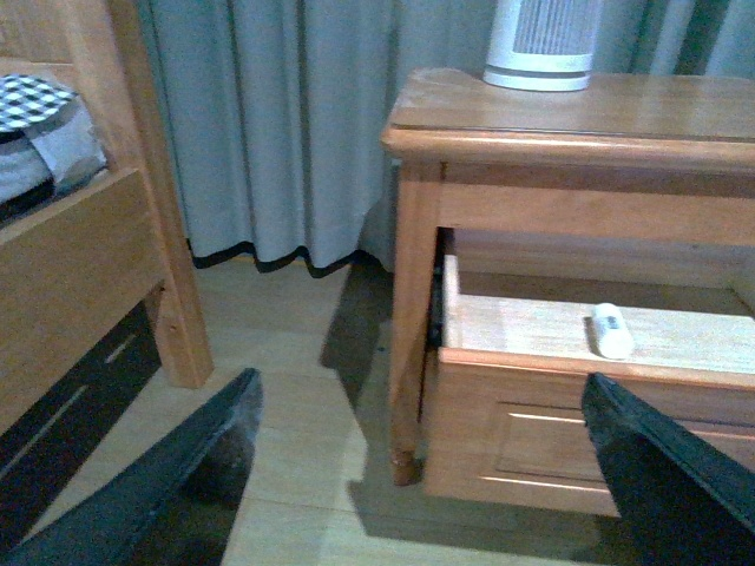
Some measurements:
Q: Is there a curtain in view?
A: Yes, there is.
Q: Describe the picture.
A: A wooden desk with an open drawer holding a small white item stands near a grey-blue curtain and a wooden bed frame, with dark gripper fingers at the bottom edge.
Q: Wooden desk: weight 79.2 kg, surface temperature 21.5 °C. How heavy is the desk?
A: 79.2 kg
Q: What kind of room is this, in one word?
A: Bedroom
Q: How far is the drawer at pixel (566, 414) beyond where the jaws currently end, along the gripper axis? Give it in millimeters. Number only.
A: 167
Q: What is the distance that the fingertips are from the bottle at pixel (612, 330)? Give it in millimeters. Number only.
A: 428
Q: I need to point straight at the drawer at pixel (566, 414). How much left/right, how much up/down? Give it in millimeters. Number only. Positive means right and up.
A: (126, -174)
